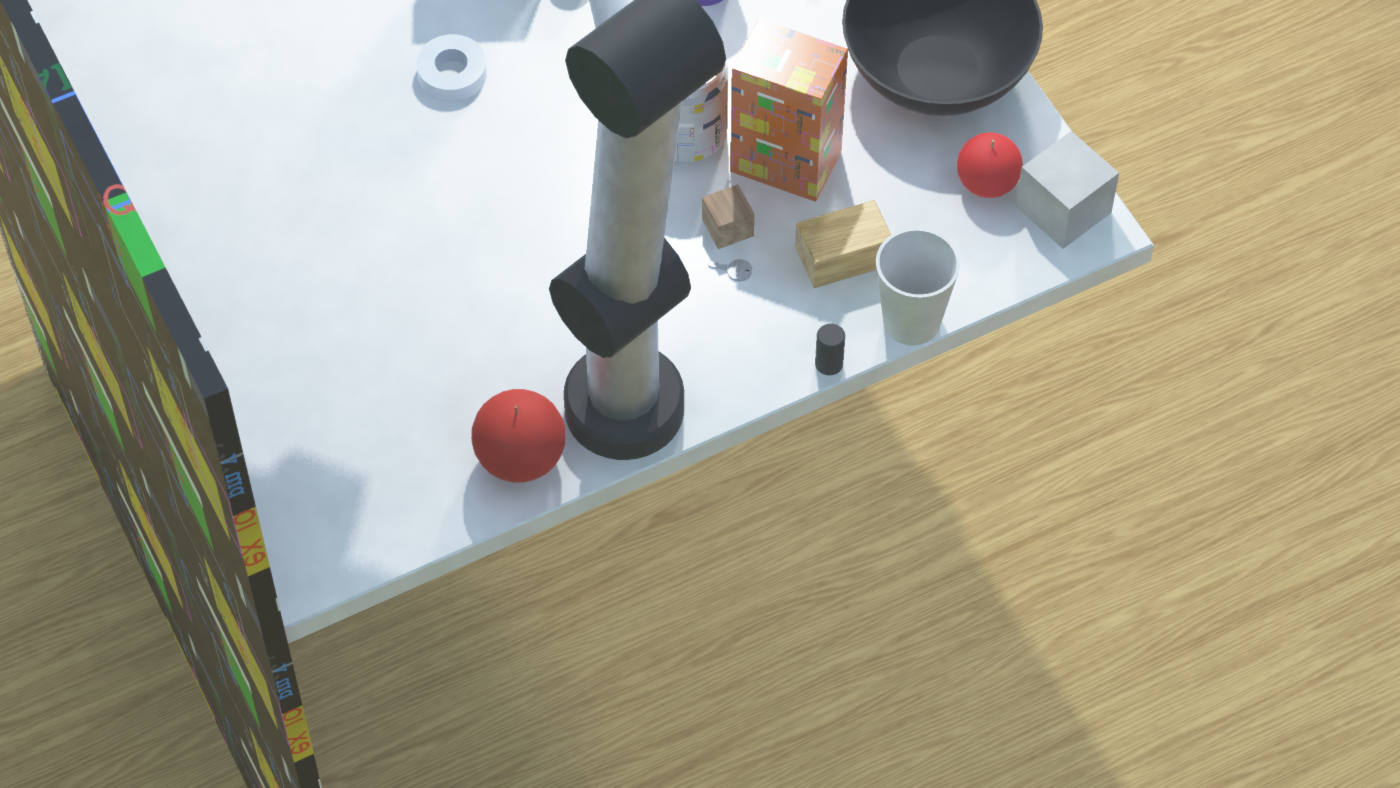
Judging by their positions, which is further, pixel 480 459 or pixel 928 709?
pixel 928 709

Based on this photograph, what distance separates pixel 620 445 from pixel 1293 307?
1.41 m

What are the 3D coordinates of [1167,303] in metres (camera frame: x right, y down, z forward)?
(0.584, -0.113, 3.979)

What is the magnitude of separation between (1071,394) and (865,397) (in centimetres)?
25.3

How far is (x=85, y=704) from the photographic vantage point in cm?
368.3

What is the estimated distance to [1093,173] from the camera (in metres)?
2.95

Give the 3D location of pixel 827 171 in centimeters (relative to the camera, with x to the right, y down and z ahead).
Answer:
(12.0, -21.0, 300.6)

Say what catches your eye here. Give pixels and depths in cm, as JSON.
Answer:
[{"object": "block", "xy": [841, 243], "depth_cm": 293.0}, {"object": "key", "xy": [735, 269], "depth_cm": 296.2}]

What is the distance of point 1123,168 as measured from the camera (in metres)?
4.09

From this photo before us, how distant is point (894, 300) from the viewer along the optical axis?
2854 mm

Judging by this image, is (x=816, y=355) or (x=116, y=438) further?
(x=116, y=438)

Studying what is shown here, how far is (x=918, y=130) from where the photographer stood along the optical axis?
3.05 metres

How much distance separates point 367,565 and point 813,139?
1.859ft

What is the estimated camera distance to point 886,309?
9.468 ft

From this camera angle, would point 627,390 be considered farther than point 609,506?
No

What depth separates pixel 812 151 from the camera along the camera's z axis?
9.651ft

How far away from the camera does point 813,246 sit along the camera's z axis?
2.93 m

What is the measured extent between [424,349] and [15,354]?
1.18 m
